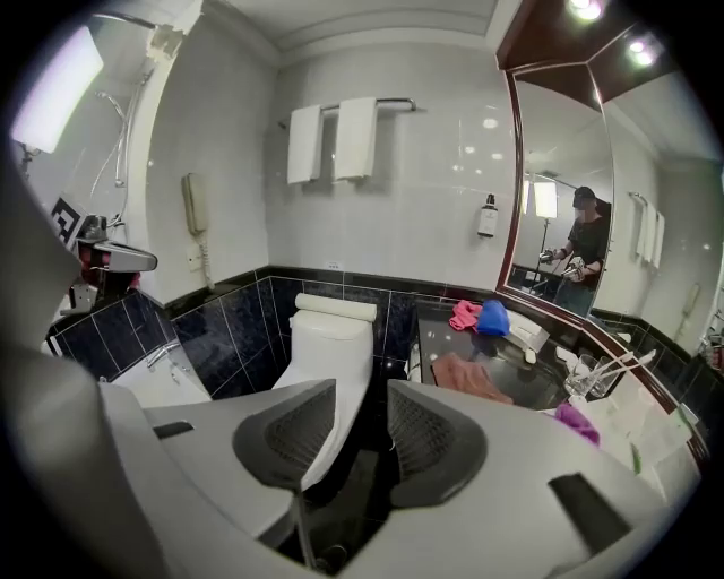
Input: Are the camera and point x=348, y=395 separated by more than 400 millimetres?
Output: yes
Input: Tell me the distance from the viewpoint to point x=378, y=348. Report lengths in mm.
Output: about 904 millimetres
Input: Give me the range from the camera to point x=333, y=342. Report lengths in mm.
Output: about 702 millimetres
Input: Which one is less deep in the scene, point x=460, y=347 or point x=343, y=209?
Output: point x=460, y=347
Input: Tell me how far into the scene point x=379, y=290 sits, measured from the camera. Report lengths in mm.
Output: about 780 millimetres
